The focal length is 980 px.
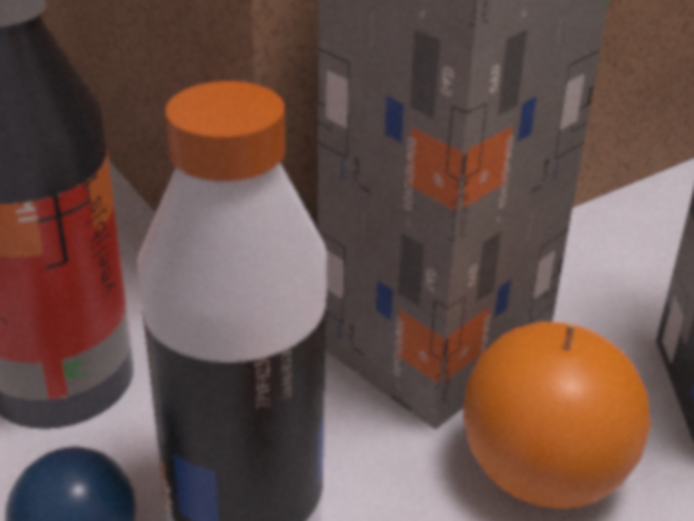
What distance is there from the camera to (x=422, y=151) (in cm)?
31.4

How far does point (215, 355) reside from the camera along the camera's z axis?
0.869ft

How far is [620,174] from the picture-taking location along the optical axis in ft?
1.662

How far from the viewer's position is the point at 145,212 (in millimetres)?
486

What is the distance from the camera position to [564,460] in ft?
1.027

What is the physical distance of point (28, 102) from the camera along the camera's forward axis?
30.0 cm

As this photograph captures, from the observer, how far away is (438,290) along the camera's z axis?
33.7 centimetres

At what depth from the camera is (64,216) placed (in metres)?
0.321

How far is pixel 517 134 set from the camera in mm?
320
